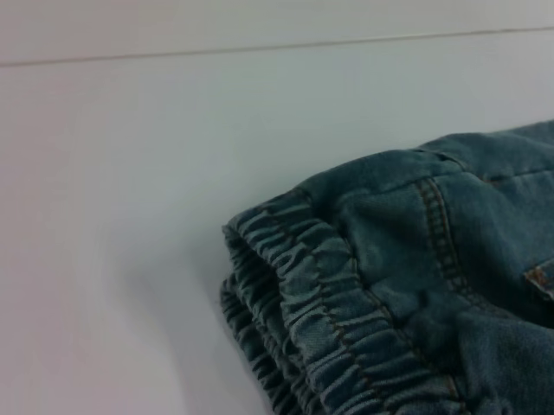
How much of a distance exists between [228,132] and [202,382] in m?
0.149

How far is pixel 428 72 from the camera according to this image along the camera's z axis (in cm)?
38.6

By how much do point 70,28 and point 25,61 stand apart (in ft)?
0.145

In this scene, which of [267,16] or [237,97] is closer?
[237,97]

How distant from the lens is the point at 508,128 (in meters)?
0.360

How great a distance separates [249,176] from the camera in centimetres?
28.9

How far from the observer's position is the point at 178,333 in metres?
0.227

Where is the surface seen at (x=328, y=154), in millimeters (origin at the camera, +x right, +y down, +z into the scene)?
(34, -33, 312)

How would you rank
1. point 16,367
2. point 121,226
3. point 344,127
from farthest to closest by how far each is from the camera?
point 344,127 > point 121,226 > point 16,367

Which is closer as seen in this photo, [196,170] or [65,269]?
[65,269]

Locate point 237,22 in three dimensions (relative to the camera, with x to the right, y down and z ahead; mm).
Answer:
(-24, -136, 385)

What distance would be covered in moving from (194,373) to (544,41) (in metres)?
0.406

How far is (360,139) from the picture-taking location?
12.80 inches

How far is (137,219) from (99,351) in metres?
0.068

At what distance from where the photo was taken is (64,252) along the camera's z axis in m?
0.242

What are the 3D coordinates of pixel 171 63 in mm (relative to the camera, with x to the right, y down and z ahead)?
(-64, -95, 342)

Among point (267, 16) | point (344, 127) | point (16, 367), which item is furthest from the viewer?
point (267, 16)

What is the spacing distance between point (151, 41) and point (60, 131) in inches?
3.96

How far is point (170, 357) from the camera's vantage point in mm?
220

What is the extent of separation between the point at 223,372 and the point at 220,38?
24.0 centimetres

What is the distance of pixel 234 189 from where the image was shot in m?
0.282

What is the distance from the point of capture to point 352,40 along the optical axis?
0.398 meters
